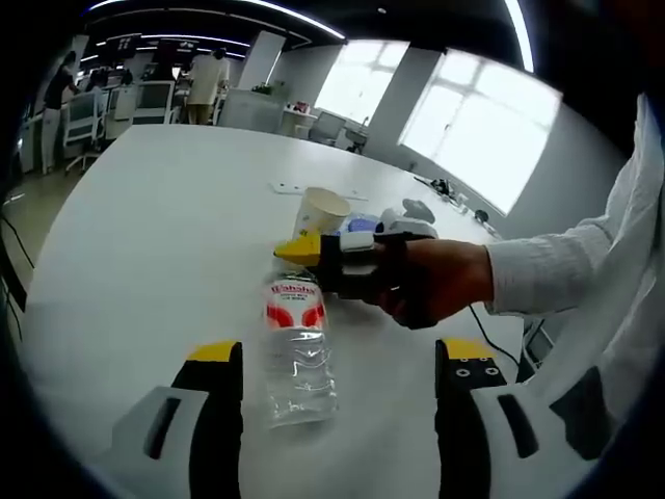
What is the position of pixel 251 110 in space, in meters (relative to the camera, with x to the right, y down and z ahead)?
(-0.607, -0.948, 1.216)

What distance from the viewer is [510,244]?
0.570 feet

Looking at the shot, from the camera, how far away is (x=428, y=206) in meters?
0.918

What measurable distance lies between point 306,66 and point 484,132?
4536 millimetres

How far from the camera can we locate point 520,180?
1677mm

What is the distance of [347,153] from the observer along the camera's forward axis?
1.140 metres

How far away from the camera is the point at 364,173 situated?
88.1cm

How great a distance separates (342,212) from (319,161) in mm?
550

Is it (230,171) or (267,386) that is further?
(230,171)

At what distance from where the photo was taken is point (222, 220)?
285 mm

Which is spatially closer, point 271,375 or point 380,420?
point 271,375

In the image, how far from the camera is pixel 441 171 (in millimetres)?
2356

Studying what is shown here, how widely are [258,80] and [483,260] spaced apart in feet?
20.203

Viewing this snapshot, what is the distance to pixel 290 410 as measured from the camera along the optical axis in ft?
0.385

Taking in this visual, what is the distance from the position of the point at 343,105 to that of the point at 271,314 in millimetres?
4231

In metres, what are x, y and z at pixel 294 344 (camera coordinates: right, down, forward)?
(-0.031, 0.067, 0.138)
